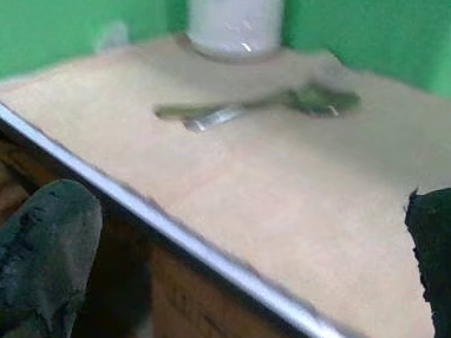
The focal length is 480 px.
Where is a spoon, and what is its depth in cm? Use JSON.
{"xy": [315, 99], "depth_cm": 45.9}
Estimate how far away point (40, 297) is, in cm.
7.1
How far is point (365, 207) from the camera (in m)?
0.334
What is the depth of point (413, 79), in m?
0.496
